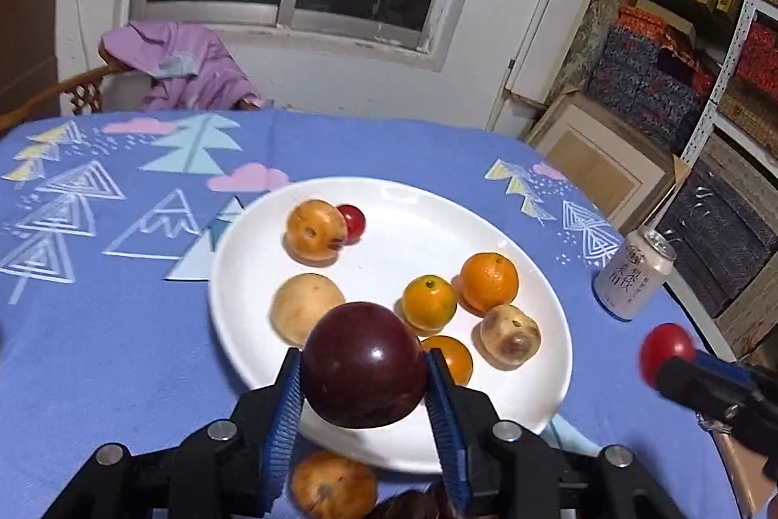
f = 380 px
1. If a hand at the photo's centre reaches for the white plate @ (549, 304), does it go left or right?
Right
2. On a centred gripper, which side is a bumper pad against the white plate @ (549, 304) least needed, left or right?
Left
